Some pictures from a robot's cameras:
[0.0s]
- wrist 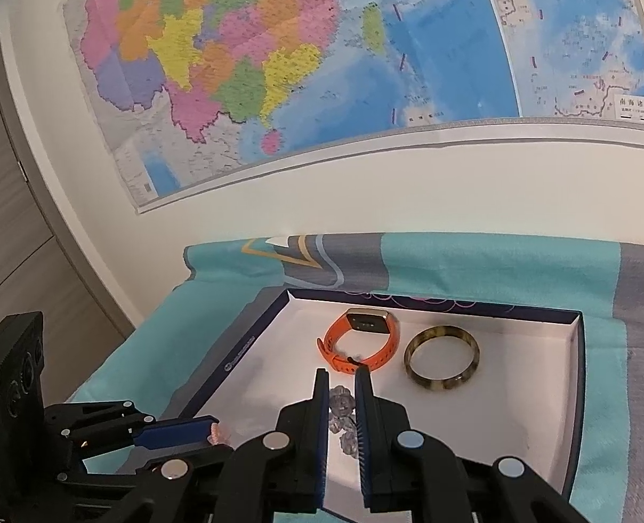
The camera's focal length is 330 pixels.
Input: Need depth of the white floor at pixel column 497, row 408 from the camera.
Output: 18.6 cm
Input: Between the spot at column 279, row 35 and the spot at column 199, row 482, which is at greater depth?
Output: The spot at column 279, row 35
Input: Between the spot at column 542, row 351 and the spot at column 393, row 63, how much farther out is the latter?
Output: 4.5 cm
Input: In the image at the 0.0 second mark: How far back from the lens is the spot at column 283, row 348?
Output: 32.6 cm
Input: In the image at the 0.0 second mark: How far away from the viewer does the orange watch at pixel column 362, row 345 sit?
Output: 29.0 cm
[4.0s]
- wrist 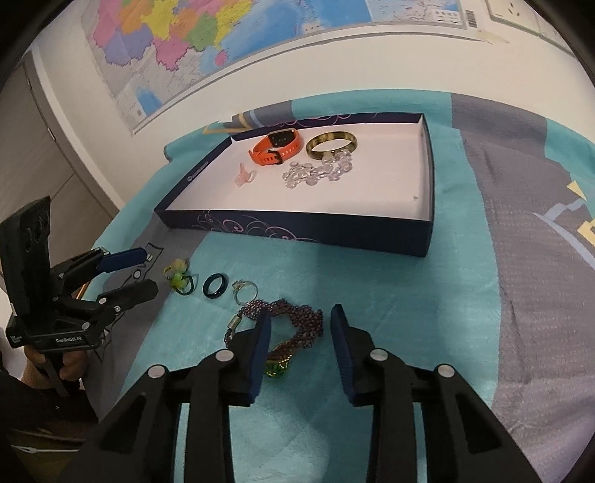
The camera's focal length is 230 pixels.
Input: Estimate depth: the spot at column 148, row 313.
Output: 18.1 cm
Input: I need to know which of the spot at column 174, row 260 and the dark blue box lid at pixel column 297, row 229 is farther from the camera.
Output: The spot at column 174, row 260
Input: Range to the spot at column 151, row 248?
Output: 24.9 cm
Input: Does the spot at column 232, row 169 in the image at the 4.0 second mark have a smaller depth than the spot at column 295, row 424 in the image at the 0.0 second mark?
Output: No
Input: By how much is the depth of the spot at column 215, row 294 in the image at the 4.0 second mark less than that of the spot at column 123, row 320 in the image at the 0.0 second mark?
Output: 114.5 cm
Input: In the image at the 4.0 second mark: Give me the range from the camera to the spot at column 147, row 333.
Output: 16.6 cm
